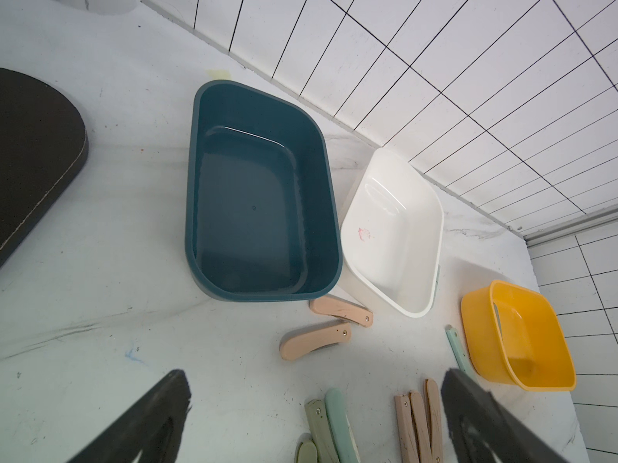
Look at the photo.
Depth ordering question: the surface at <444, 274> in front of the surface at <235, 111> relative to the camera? No
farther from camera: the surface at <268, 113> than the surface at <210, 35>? No
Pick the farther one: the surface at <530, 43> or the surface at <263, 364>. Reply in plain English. It's the surface at <530, 43>.
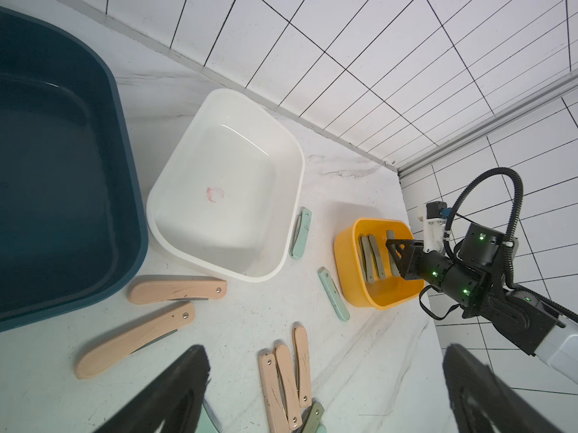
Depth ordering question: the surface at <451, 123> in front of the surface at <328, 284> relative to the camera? No
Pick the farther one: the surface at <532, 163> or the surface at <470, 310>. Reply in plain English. It's the surface at <532, 163>.
